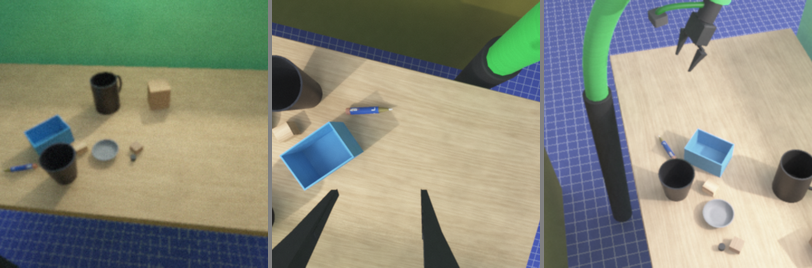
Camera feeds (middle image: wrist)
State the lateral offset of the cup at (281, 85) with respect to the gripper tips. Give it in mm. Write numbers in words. Two hundred thirty-six millimetres to the left
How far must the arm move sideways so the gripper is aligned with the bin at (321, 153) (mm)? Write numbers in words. One hundred seventy-seven millimetres to the left
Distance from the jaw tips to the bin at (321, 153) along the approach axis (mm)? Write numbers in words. Two hundred six millimetres
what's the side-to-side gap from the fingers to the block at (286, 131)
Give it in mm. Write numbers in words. Two hundred thirty-four millimetres to the left
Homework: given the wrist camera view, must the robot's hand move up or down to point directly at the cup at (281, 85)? Up
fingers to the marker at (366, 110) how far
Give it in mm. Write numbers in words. Two hundred forty-nine millimetres
